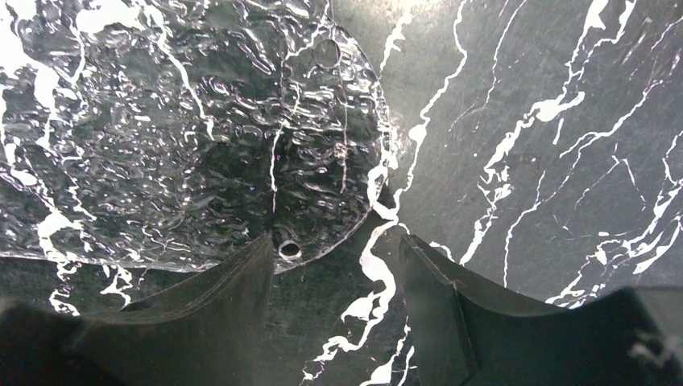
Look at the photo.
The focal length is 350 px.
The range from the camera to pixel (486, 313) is 6.4 cm.
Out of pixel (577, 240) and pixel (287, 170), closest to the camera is pixel (287, 170).
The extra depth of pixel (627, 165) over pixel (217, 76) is 4.4 cm.
